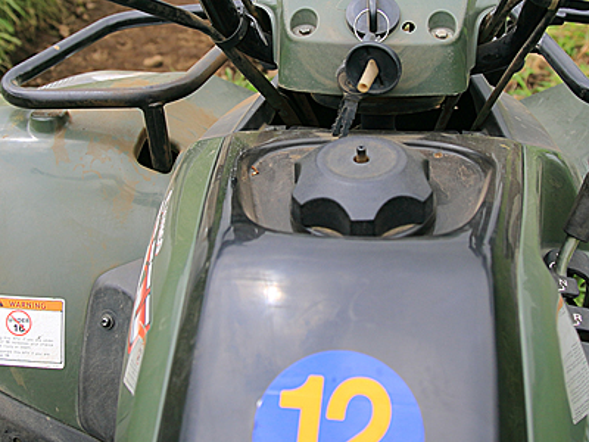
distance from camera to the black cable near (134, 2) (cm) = 79.5
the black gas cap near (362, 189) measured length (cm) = 7.0
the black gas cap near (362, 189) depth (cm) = 61.9
